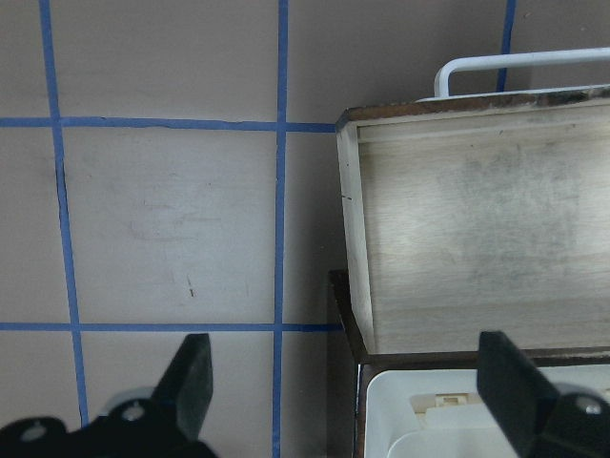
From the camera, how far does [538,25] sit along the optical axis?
48.0cm

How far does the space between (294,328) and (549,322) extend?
27.7 cm

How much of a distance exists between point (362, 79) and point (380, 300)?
0.786 ft

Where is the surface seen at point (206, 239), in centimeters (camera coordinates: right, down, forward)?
(-12.2, 1.3, 51.3)

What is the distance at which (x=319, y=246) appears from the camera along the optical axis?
52.2cm

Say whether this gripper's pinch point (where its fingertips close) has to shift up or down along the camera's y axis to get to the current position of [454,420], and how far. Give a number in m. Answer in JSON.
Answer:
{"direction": "down", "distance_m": 0.078}

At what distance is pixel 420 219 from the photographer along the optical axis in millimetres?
399

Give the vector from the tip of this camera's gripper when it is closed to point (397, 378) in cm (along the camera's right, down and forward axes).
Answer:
(4.8, 6.7, 15.4)

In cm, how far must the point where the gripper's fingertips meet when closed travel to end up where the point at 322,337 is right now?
39.8

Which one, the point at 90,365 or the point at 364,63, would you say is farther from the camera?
the point at 90,365

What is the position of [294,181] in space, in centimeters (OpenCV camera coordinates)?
(-2.0, -5.2, 50.4)

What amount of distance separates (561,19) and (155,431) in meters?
0.560

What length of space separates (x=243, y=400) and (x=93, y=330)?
200mm

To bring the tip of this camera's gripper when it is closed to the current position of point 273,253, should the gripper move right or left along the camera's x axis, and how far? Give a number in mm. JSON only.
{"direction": "left", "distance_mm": 58}

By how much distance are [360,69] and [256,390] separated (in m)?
0.401

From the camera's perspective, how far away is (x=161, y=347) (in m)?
0.538

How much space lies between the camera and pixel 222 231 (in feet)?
1.678

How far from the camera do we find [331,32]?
0.471m

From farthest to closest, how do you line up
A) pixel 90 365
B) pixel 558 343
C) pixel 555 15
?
pixel 90 365 → pixel 555 15 → pixel 558 343

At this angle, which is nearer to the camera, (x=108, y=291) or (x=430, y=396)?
(x=430, y=396)

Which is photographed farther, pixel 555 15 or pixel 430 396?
pixel 555 15

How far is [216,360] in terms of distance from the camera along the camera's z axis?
0.546 m

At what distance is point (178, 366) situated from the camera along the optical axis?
12.1 cm

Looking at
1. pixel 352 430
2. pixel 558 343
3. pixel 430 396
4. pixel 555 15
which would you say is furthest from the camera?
pixel 555 15

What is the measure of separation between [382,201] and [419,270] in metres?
0.071

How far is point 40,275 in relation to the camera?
1.677 ft

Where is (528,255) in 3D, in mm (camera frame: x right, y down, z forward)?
(197, 25, 406)
